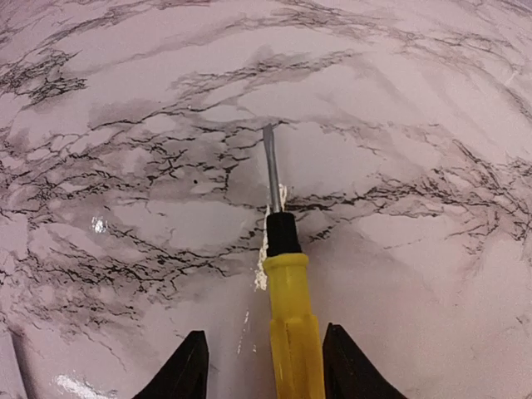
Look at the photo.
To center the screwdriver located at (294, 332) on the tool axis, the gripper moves 11 millimetres to the right and 0 millimetres up.
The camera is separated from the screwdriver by 97 millimetres.
